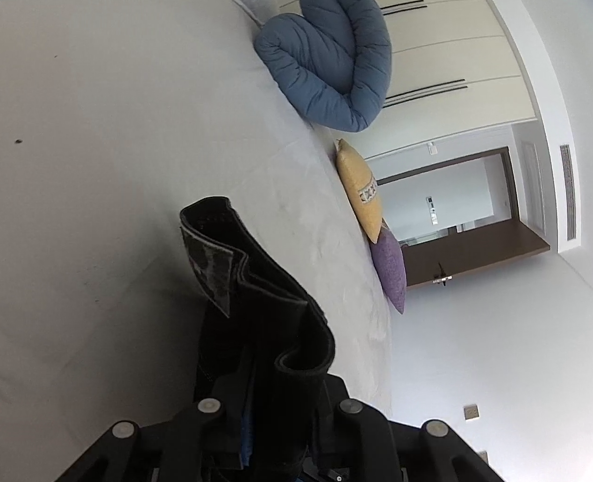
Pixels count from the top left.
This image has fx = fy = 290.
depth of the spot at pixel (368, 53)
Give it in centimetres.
It's roughly 81.7 centimetres from the lens.
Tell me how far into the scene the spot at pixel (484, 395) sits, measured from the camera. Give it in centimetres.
I'd estimate 137.7 centimetres.
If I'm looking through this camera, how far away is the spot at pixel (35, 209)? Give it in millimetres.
120 millimetres.
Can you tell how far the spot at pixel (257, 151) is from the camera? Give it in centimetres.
I'd say 46.3 centimetres.
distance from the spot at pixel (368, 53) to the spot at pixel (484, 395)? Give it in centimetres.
About 198.2 centimetres, straight-line.
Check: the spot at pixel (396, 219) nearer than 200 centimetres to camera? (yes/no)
no
